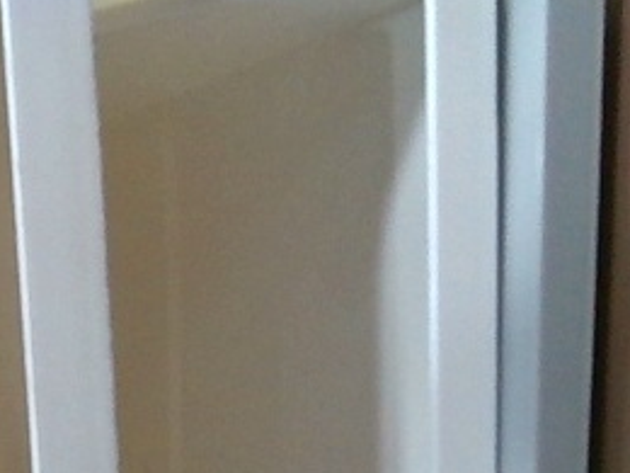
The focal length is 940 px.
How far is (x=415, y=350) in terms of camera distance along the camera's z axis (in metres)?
0.16

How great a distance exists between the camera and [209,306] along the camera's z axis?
0.23m

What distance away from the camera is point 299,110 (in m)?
0.19

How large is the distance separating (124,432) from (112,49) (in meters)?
0.13

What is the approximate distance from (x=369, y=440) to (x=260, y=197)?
2.30 inches

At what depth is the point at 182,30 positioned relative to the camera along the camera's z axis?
169 mm

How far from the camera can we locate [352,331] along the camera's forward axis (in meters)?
0.18

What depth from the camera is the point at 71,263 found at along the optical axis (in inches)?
4.79

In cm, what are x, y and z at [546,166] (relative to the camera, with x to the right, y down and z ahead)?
(3.4, -1.0, 15.3)

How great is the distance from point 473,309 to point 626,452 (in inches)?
1.35

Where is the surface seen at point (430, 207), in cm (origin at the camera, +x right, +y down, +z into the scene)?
(1.7, -0.4, 15.4)

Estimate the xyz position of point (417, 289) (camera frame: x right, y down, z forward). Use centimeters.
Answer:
(1.6, 0.9, 15.8)

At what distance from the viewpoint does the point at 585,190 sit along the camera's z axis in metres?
0.16

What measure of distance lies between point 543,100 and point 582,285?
0.03m

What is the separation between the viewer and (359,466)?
7.07 inches

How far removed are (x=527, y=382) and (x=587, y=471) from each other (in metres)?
0.02

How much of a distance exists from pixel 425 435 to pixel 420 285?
25 mm

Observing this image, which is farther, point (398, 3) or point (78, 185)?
point (398, 3)

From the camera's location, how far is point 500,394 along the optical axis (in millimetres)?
156
